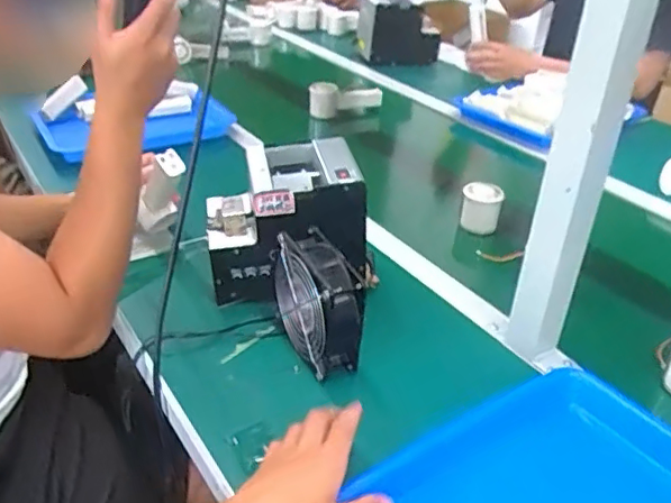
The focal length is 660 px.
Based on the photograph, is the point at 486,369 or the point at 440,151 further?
the point at 440,151

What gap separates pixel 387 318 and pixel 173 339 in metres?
0.25

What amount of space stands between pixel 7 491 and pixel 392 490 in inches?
21.67

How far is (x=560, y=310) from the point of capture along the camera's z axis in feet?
2.29

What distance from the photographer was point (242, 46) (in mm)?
1696

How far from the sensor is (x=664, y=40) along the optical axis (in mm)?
1422

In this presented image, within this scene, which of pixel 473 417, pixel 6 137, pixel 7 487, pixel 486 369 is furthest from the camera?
pixel 6 137

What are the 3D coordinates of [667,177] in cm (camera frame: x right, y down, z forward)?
(53.7, -11.9, 109.7)

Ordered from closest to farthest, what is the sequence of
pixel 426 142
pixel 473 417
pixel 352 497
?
pixel 352 497, pixel 473 417, pixel 426 142

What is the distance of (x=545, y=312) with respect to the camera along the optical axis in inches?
27.36

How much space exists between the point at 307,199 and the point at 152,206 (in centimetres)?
26.6

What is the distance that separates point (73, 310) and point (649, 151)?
1258mm

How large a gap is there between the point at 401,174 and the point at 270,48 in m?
0.49

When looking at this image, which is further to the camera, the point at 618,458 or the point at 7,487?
the point at 7,487

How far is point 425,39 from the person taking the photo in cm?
159.8

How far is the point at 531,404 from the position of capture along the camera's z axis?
2.075ft

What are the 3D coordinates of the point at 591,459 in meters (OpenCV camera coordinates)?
(0.234, 0.191, 0.615)

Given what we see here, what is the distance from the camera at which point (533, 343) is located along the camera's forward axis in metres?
0.71

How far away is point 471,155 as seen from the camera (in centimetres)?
165.4

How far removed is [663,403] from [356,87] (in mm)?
905

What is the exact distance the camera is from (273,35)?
1.75m

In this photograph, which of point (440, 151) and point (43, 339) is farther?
point (440, 151)

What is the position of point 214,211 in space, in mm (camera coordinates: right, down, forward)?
(-146, -48, 781)
